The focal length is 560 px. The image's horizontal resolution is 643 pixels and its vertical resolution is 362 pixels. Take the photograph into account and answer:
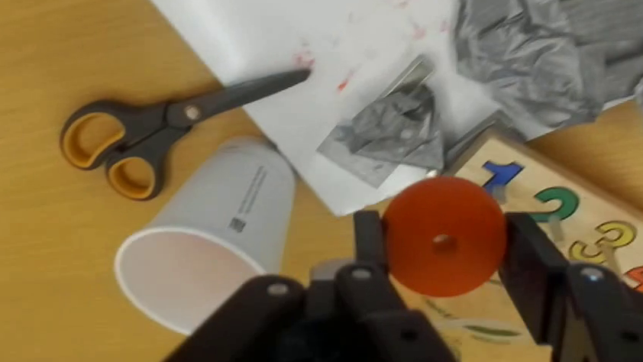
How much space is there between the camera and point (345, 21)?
11.91 inches

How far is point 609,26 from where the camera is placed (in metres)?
0.262

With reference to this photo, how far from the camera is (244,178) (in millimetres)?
327

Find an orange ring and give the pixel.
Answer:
(444,271)

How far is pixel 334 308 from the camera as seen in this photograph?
122 millimetres

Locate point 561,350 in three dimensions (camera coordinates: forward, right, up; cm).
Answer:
(12.4, 5.4, -3.8)

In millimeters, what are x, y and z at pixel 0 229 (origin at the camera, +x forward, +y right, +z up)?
(488, -272, -41)

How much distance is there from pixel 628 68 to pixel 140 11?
0.874ft

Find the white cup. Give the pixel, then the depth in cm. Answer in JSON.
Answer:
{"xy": [240, 206], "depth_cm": 30.5}

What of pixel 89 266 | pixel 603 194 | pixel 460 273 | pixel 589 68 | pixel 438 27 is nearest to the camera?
pixel 460 273

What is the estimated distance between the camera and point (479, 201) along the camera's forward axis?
165 millimetres

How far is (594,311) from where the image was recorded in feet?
0.342

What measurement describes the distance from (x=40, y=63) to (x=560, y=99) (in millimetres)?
319

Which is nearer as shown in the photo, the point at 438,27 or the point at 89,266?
the point at 438,27

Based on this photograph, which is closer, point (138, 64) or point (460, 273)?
point (460, 273)

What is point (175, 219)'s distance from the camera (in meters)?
0.286

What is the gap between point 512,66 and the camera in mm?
287

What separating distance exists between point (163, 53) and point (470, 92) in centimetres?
18.4

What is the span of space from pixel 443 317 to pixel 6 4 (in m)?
0.348
